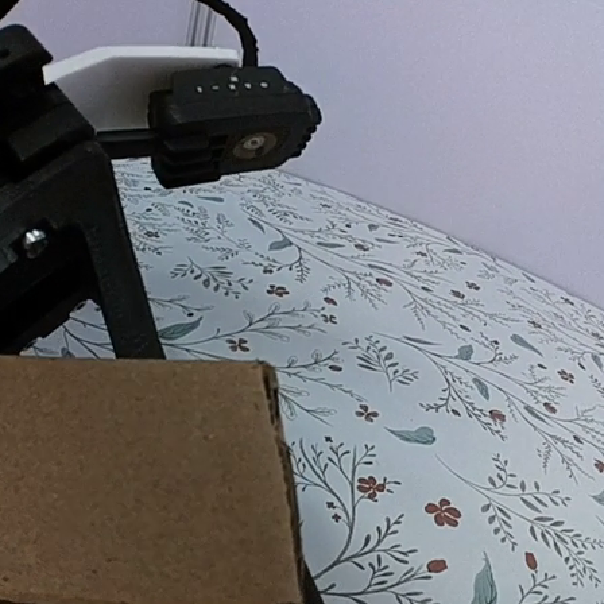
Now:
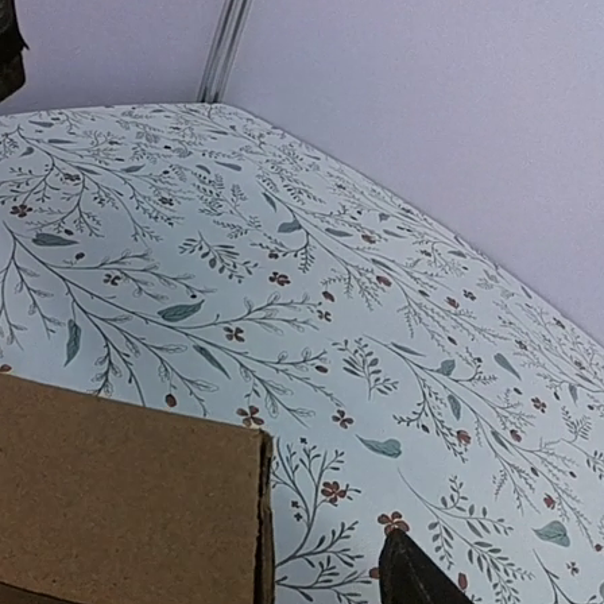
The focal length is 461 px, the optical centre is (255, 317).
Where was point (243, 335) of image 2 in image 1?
[247, 344]
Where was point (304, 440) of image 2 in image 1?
[329, 438]
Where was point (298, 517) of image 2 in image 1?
[337, 517]
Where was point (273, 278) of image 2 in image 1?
[270, 291]
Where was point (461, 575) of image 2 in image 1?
[528, 554]
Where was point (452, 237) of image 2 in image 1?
[444, 238]
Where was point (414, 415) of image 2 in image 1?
[441, 401]
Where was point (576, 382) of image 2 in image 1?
[597, 351]
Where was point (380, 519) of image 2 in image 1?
[428, 509]
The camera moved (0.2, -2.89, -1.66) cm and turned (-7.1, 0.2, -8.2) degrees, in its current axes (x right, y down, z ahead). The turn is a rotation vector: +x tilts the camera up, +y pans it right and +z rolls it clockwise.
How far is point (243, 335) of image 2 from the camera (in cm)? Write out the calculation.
In image 1: (247, 344)
Lens distortion: small
With the camera's turn undone = (247, 344) rotated by (7.1, -0.2, 8.2) degrees = (246, 285)
Parallax in y = 285 - 335 = -50 px
Pixels from centre = 285 - 317 = -32 px
Depth = (focal length * move down - pixels from centre * move ahead) / parallax = (461 * (-2.89) - (-32) * (-1.66)) / (-50) = (-1332.29 - 53.12) / (-50) = -1385.41 / (-50) = 27.7 cm
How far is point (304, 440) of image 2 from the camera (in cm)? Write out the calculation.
In image 1: (329, 438)
Lens distortion: small
With the camera's turn undone = (329, 438) rotated by (7.1, -0.2, 8.2) degrees = (312, 388)
Parallax in y = 388 - 440 = -52 px
Pixels from centre = 388 - 317 = 71 px
Depth = (focal length * move down - pixels from centre * move ahead) / parallax = (461 * (-2.89) - 71 * (-1.66)) / (-52) = (-1332.29 - (-117.86)) / (-52) = -1214.43 / (-52) = 23.4 cm
